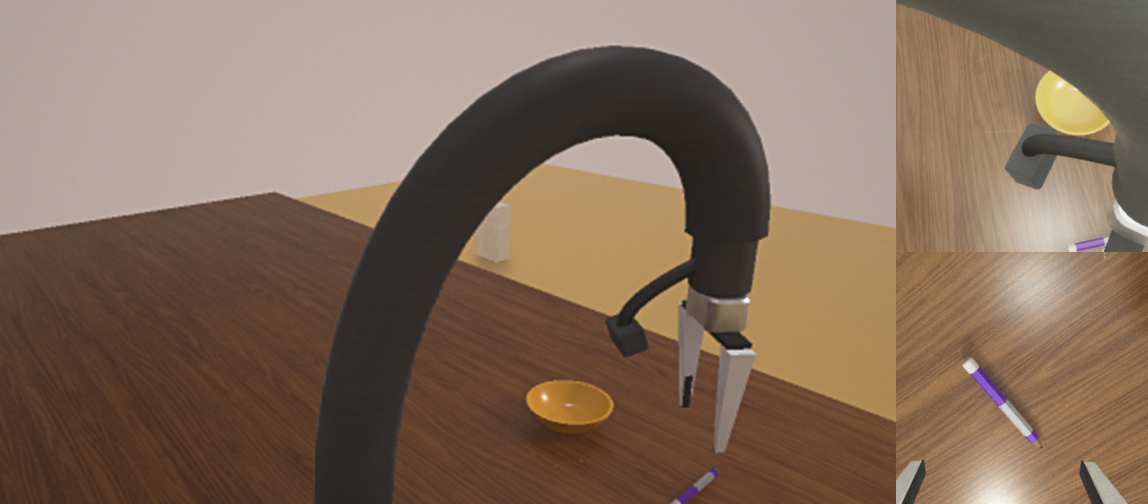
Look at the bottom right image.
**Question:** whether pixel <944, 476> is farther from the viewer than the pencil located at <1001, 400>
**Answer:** Yes.

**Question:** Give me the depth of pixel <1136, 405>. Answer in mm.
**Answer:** Pixel <1136, 405> sits about 200 mm away.

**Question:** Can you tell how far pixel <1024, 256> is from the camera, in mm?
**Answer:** I'd say 155 mm.

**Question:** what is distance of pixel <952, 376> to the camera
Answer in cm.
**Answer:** That's 17.7 cm.

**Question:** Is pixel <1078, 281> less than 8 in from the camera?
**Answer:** Yes.

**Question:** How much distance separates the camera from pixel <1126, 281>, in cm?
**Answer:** It's 16.7 cm away.

